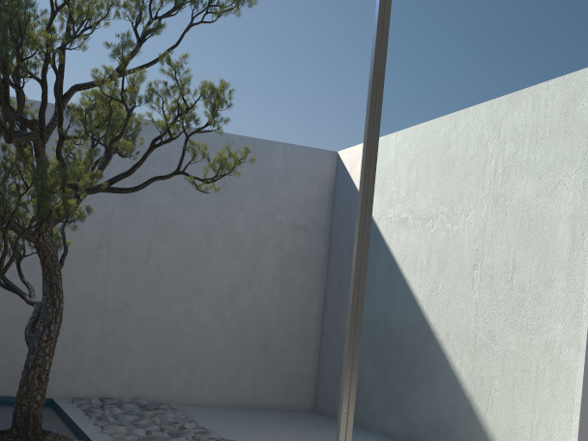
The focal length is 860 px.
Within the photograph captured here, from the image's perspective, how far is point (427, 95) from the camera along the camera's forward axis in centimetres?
277

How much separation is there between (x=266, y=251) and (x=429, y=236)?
609 centimetres

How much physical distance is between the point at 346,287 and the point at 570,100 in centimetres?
567

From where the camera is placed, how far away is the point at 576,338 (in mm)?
2940

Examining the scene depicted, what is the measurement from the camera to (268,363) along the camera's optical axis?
343 inches

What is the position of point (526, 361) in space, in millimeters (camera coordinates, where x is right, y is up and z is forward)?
(779, -471, 2854)

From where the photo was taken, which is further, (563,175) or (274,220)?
(274,220)

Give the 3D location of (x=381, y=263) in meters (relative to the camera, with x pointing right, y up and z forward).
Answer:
(0.27, -0.14, 2.67)

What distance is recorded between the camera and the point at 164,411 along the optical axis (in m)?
7.53

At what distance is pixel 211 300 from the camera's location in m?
8.52

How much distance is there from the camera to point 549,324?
290 cm

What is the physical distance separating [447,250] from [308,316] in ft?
20.4

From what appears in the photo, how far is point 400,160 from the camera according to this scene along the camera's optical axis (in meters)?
2.72

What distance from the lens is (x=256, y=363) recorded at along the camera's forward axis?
8.66 metres

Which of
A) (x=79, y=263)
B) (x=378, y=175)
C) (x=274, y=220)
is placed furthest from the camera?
(x=274, y=220)

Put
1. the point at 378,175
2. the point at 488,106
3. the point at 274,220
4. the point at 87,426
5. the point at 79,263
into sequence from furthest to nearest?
the point at 274,220 > the point at 79,263 > the point at 87,426 > the point at 488,106 > the point at 378,175

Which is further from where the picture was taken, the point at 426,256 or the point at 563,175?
the point at 563,175

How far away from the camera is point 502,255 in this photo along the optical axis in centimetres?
284

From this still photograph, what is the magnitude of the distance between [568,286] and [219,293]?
19.3ft

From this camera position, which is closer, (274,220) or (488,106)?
(488,106)

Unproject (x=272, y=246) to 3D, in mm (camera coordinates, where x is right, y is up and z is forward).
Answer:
(-224, -266, 8813)

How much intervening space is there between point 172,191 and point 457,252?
5947mm

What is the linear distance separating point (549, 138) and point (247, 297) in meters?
5.97
